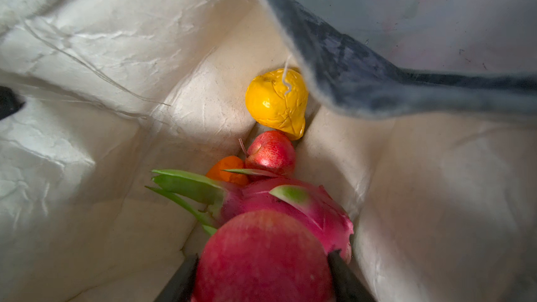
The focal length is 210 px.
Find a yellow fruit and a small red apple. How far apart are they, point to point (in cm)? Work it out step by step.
Yellow fruit: pixel (276, 110), depth ≈ 21.0 cm
Small red apple: pixel (270, 152), depth ≈ 21.7 cm
Difference across the image ≈ 4.0 cm
Depth difference = 21.7 − 21.0 = 0.7 cm
Straight-line distance = √(difference across the image² + depth difference²) = √(4.0² + 0.7²) = 4.1 cm
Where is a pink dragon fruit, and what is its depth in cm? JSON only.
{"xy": [287, 195], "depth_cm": 14.8}
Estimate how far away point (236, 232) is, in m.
0.08
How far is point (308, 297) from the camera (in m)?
0.06
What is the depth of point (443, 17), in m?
0.26
